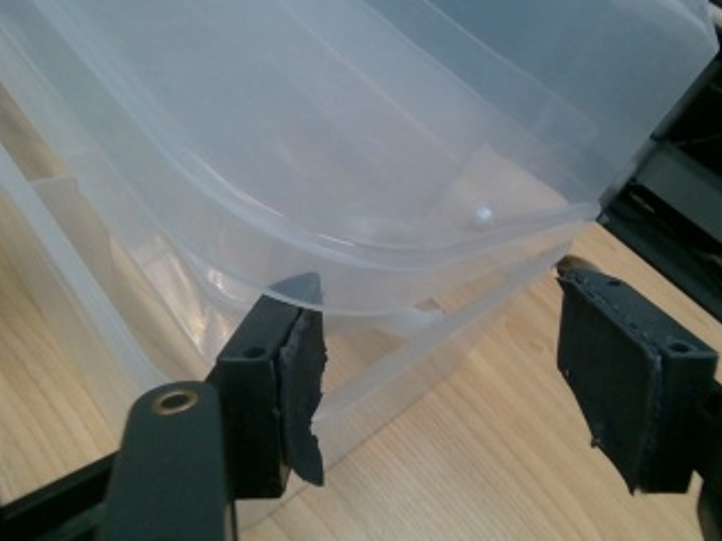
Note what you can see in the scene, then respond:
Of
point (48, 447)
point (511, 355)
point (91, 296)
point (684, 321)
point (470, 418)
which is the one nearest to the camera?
point (91, 296)

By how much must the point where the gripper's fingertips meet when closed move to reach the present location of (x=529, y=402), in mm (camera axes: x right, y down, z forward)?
(75, 67, 155)

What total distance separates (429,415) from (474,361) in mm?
49

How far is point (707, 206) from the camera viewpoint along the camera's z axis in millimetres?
1372

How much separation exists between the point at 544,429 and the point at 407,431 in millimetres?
81

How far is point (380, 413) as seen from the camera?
21.8 centimetres

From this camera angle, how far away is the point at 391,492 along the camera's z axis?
0.21 metres

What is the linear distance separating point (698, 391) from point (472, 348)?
21.8 centimetres

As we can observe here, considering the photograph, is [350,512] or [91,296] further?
[350,512]

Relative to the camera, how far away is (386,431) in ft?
0.76

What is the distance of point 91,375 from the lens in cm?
20.7

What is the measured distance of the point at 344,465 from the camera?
216mm

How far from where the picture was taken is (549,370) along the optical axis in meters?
0.29

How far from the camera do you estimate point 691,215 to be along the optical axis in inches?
55.61

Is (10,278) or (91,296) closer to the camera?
(91,296)

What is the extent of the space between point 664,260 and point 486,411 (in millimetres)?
1754

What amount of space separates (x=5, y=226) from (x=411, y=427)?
0.22 metres

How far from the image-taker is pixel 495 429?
0.25 meters

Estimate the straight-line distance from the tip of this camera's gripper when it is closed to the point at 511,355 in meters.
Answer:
0.20

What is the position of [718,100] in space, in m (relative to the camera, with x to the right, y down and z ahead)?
(1.120, -0.535, 1.436)

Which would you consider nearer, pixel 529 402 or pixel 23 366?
pixel 23 366

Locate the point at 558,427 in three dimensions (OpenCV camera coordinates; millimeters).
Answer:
(109, 86, 261)

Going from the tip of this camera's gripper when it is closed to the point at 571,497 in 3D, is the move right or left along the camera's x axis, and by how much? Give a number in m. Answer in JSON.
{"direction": "right", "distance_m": 0.086}

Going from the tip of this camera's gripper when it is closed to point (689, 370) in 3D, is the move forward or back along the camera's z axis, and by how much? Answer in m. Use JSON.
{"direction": "back", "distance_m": 0.047}

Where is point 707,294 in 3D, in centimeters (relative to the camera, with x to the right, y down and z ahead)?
(121.3, 8.3, 161.1)

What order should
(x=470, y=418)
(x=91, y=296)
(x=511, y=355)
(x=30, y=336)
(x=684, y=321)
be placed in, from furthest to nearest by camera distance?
(x=684, y=321), (x=511, y=355), (x=470, y=418), (x=30, y=336), (x=91, y=296)

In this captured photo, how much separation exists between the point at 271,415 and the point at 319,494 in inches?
5.96
